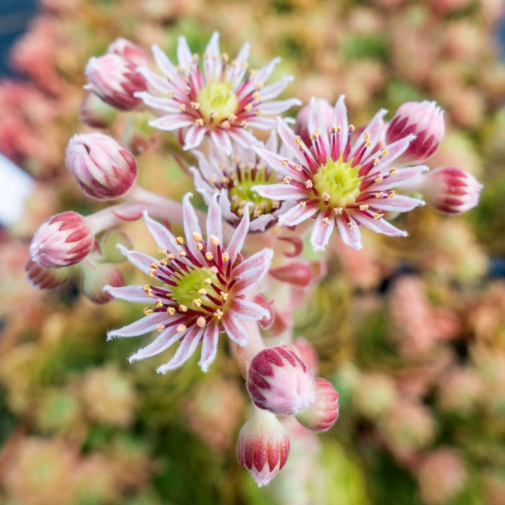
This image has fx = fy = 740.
The distance from the flower petal at pixel (139, 326) to the yellow-green flower center at pixel (196, 289) is 10 millimeters.
By my estimate, the cluster of flowers at pixel (238, 206) is 105 millimeters from the camera.
In this image, the depth of the out-of-focus bud at pixel (262, 446) is roughly 97 millimeters.
Relative to the camera, the yellow-green flower center at pixel (196, 289) sits at a depth of 103 millimeters.
